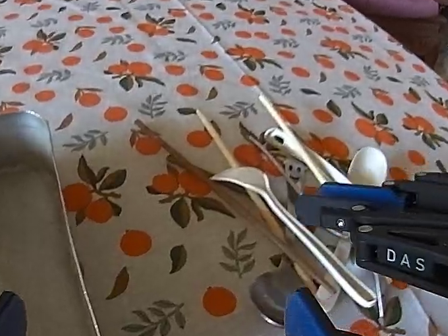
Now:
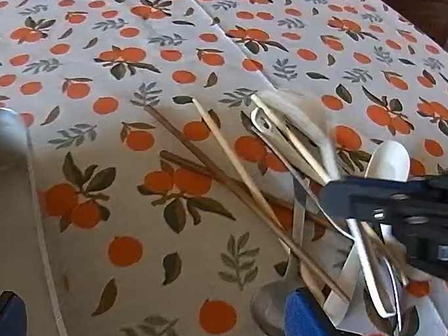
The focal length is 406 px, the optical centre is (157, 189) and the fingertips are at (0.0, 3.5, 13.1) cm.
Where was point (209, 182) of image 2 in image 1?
[210, 184]
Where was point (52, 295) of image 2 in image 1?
[79, 276]
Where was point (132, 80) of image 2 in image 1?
[139, 92]
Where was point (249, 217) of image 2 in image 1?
[247, 215]
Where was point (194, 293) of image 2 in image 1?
[198, 280]
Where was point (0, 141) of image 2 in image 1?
[22, 142]
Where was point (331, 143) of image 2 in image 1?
[321, 152]
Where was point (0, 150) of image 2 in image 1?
[21, 151]
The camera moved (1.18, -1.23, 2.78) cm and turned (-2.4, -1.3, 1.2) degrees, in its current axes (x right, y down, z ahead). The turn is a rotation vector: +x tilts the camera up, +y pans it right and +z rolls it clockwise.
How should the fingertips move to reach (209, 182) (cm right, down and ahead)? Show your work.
Match in image 1: (210, 184)
Lens distortion: small
Corrected for the turn = (210, 184) rotated by (2.4, 1.3, -1.2) degrees = (219, 166)
Shift in y = 166 - 182 = -16 px
Pixels from centre = 166 - 189 = -23 px
Depth = (focal length * move down - pixels from centre * move ahead) / shift = (406 * (-1.23) - (-23) * 2.78) / (-16) = (-499.38 - (-63.94)) / (-16) = -435.44 / (-16) = 27.2 cm
Right of the camera = (x - centre x) * depth / focal length = (209 - 157) * 27.2 / 406 = 3.5 cm
Down from the camera = (y - centre y) * depth / focal length = (182 - 189) * 27.2 / 406 = -0.5 cm
From the fingertips = (right, down, depth) - fingertips = (3.5, -0.5, 27.2) - (0.0, 3.5, 13.1) = (3.5, -4.0, 14.1) cm
Would the fingertips close on that exact spot? no
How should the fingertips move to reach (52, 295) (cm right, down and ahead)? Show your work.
Match in image 1: (79, 276)
Lens distortion: small
Corrected for the turn = (79, 276) rotated by (2.4, 1.3, -1.2) degrees = (91, 260)
Shift in x = 91 - 52 = 39 px
Pixels from centre = 91 - 157 = -66 px
Depth = (focal length * move right - pixels from centre * move ahead) / shift = (406 * 1.18 - (-66) * 2.78) / 39 = (479.08 - (-183.48)) / 39 = 662.56 / 39 = 17.0 cm
Right of the camera ≈ -4.6 cm
Down from the camera ≈ 4.6 cm
From the fingertips = (right, down, depth) - fingertips = (-4.6, 4.6, 17.0) - (0.0, 3.5, 13.1) = (-4.6, 1.1, 3.9) cm
Would the fingertips close on that exact spot? no
